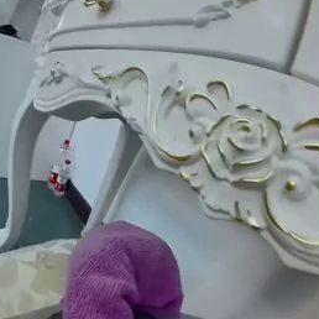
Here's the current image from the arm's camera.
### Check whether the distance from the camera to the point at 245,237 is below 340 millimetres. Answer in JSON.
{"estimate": false}

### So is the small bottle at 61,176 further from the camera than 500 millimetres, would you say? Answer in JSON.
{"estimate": true}

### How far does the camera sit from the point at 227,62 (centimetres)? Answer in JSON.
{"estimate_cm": 12.2}

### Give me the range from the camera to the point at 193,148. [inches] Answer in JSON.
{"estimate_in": 4.6}

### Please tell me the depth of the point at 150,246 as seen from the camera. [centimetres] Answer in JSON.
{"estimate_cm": 10.2}

